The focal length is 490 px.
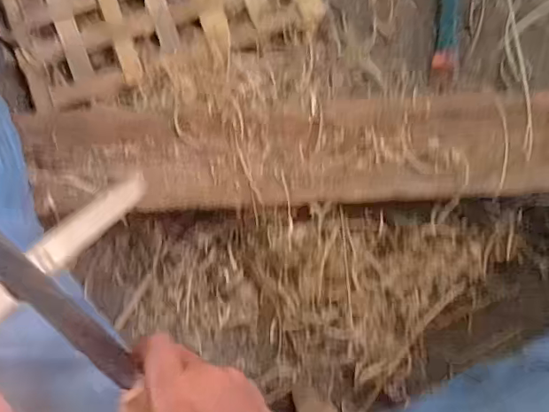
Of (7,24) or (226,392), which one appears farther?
(7,24)

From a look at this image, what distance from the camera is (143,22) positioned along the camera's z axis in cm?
55.9

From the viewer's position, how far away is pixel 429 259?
0.560 metres

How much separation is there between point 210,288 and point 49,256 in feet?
0.851

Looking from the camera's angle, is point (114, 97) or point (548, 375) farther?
point (114, 97)

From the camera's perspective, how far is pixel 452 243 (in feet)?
1.840

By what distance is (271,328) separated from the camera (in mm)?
550

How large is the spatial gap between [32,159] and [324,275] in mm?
336

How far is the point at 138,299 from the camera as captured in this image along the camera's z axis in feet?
1.782

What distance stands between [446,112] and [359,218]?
0.486ft

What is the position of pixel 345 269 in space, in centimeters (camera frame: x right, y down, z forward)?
(7.7, 6.9, 54.7)

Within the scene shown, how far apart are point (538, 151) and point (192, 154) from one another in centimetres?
36.7

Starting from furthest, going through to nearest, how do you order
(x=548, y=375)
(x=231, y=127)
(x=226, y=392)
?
(x=231, y=127) → (x=548, y=375) → (x=226, y=392)

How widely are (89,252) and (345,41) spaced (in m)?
0.383

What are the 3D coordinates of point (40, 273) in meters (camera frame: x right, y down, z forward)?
(-0.136, 0.039, 0.282)

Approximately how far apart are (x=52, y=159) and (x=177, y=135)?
134 mm

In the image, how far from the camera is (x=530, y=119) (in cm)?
54.1

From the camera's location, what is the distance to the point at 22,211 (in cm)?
41.8

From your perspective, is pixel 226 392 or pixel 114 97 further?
pixel 114 97

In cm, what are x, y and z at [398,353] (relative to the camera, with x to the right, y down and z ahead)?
(13.3, 16.0, 55.1)

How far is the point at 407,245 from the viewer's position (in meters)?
0.556

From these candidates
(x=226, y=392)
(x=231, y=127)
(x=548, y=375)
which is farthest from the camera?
(x=231, y=127)

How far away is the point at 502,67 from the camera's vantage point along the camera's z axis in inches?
23.04
